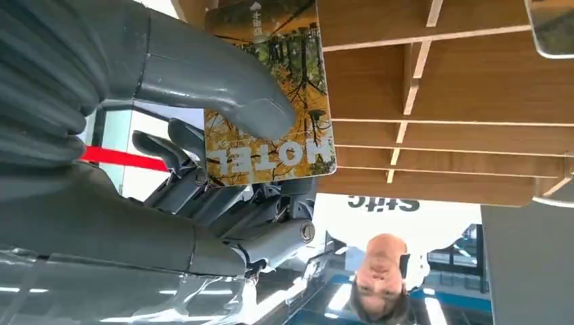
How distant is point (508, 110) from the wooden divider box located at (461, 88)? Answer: 2.6 centimetres
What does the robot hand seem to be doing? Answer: Handling a hotel key card
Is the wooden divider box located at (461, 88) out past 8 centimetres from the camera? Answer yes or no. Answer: yes
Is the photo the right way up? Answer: No, it looks upside down
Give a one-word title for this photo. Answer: Robotics
